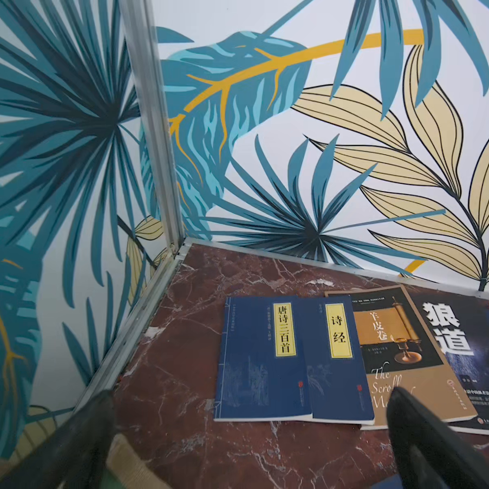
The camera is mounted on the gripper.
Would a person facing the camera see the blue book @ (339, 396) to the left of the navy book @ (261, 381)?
Yes
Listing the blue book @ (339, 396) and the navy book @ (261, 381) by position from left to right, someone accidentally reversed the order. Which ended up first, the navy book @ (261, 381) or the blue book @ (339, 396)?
The blue book
